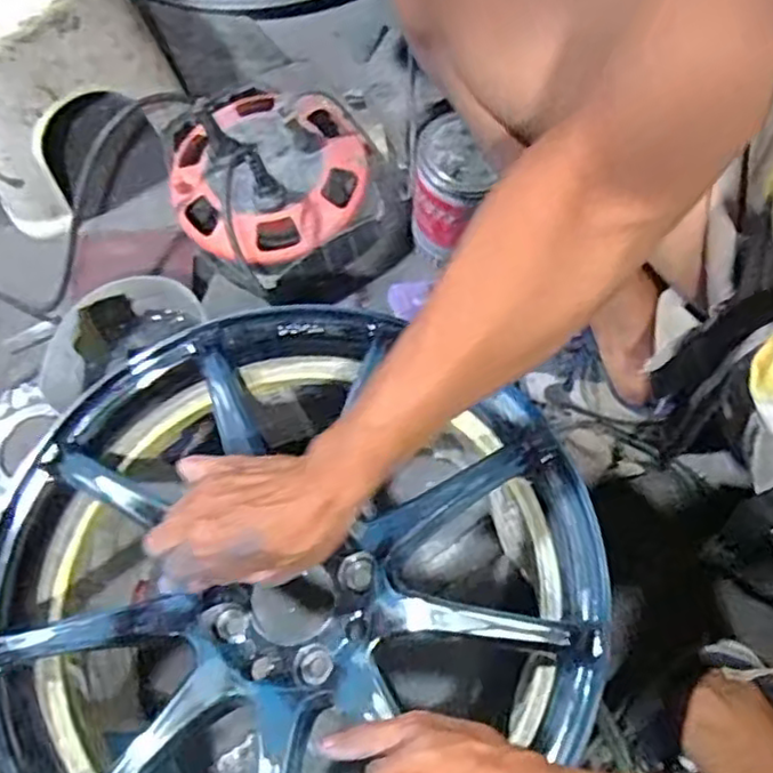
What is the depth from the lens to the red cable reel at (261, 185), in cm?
79.8
